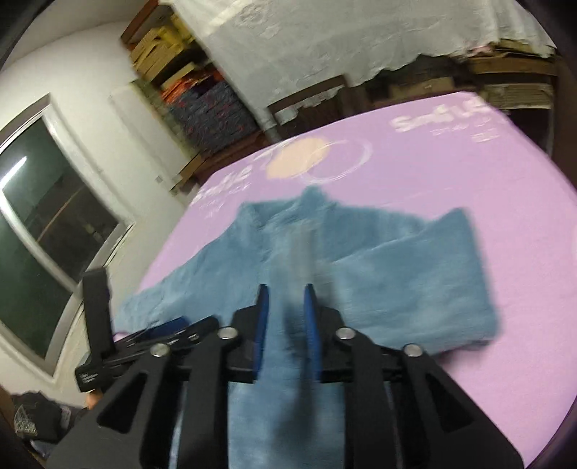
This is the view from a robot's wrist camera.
Depth reading at the jacket near (360, 252)? Use millimeters.

206 millimetres

Looking at this photo, what's the depth of the folded sleeve near (418, 274)? Use millimeters.

158 millimetres

If I'm looking through this camera, how far away is the surface at (279, 248)? Use millimeters.

275 millimetres

The surface at (373, 79) is further than the surface at (424, 279) by how much? Use millimeters.

668 millimetres

The surface at (290, 115) is how far from the camera? Use millimeters.

968 millimetres

